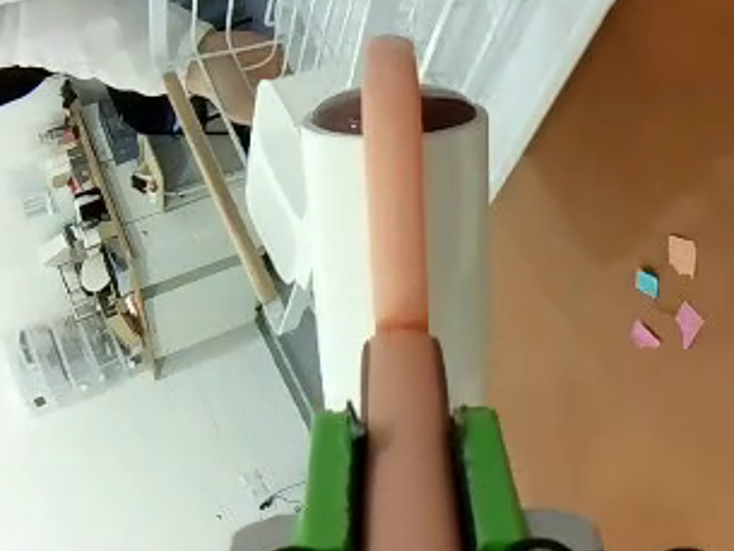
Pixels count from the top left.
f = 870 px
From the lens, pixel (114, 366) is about 4.871 metres away.
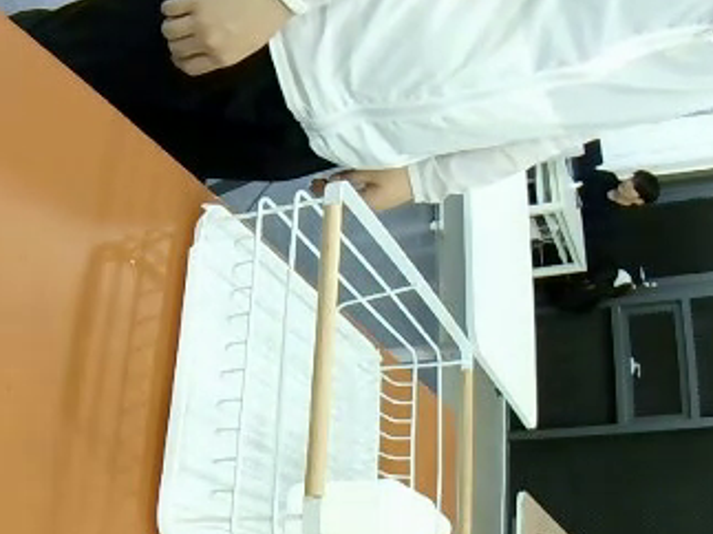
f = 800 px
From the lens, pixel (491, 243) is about 1.651 metres away.
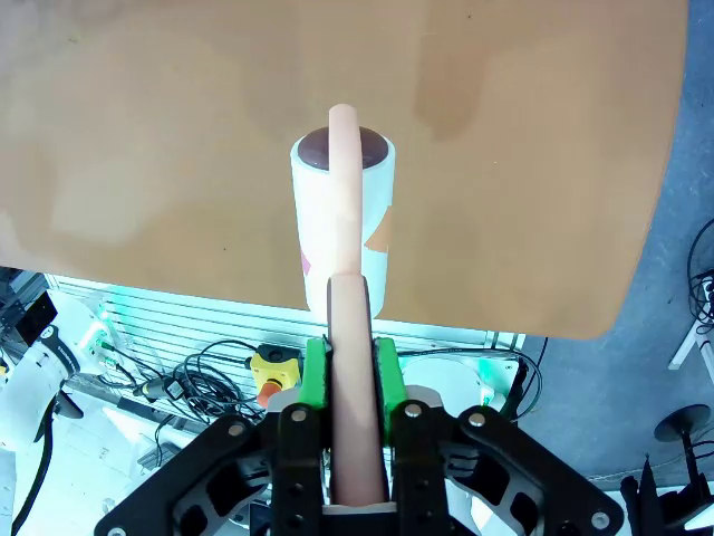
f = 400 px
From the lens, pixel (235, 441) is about 0.098 metres away.
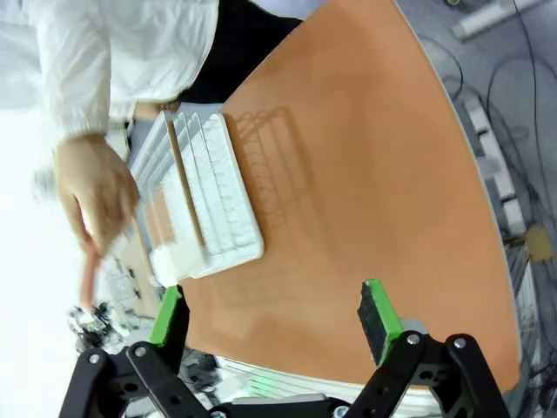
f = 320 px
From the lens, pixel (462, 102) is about 1.025 metres away.
